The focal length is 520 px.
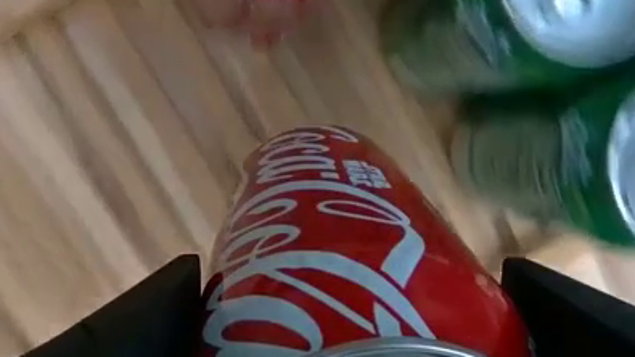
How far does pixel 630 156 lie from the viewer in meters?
0.15

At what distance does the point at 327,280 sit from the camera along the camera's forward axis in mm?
77

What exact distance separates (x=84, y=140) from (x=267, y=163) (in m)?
0.16

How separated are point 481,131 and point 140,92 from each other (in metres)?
0.16

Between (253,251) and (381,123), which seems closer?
(253,251)

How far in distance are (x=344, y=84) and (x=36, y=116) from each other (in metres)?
0.15

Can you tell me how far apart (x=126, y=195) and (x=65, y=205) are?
0.099 ft

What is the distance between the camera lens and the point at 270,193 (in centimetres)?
10.7

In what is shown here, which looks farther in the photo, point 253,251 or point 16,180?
point 16,180

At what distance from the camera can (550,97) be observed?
0.17 m

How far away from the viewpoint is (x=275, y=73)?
261mm

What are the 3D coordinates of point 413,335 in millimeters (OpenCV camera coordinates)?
(13, 21, 70)

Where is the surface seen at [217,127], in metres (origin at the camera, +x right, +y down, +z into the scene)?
(-0.050, -0.025, 0.261)

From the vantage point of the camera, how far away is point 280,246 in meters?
0.09

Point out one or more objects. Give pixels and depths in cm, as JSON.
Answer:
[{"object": "red cola can", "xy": [331, 261], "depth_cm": 7.9}]

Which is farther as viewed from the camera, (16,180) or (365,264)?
(16,180)

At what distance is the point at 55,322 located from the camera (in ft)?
0.86

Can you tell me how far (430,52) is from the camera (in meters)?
0.20
